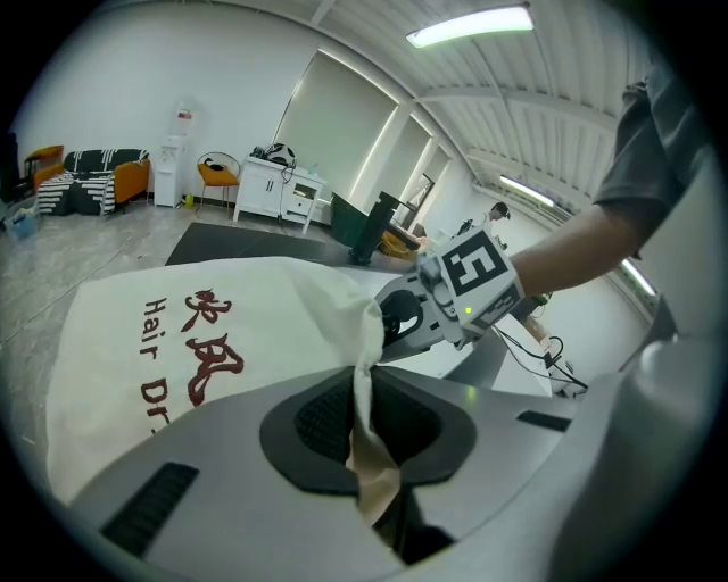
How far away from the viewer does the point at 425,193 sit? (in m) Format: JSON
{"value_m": 3.714}
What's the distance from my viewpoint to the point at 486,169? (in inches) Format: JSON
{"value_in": 123.0}
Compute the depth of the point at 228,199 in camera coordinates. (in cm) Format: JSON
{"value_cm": 182.0}
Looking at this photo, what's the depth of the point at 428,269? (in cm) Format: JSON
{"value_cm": 18.3}
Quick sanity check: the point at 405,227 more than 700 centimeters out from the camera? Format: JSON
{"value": false}
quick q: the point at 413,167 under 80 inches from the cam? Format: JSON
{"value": false}
